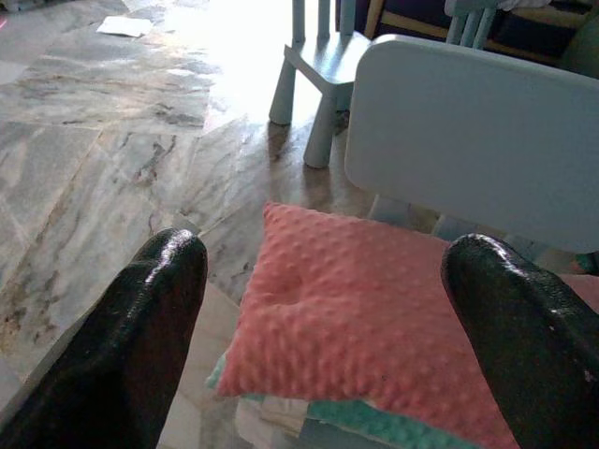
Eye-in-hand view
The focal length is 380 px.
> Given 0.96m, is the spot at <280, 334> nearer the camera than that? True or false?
true
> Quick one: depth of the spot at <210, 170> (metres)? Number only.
1.162
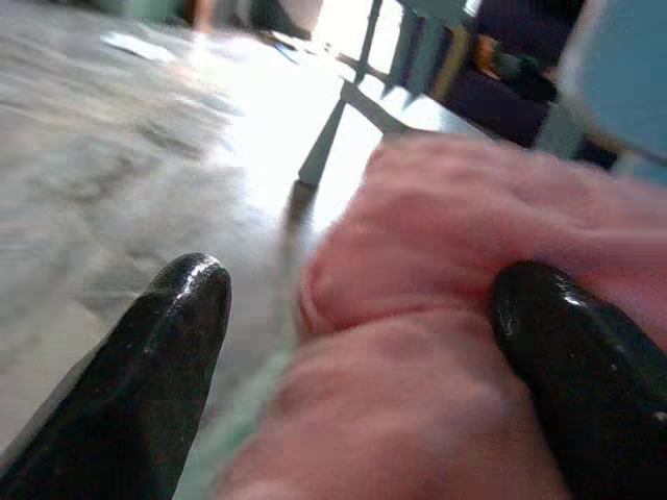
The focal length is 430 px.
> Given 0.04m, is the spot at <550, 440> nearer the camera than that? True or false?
false
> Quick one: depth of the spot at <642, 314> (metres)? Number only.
0.090
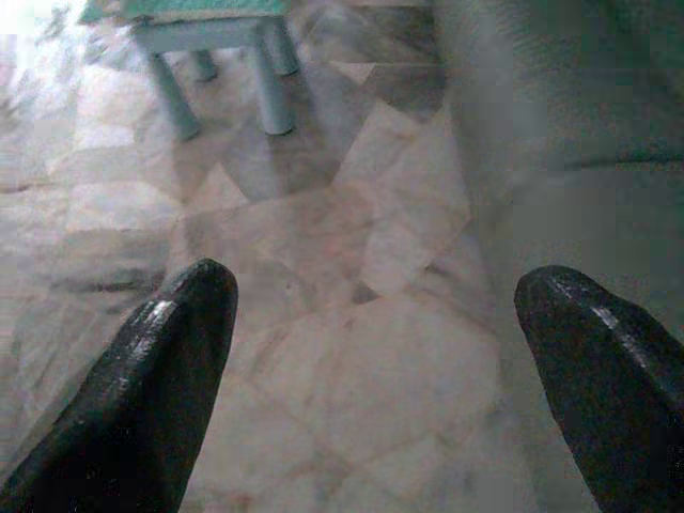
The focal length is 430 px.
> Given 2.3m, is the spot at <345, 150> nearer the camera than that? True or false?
true
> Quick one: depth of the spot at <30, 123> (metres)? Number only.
1.274
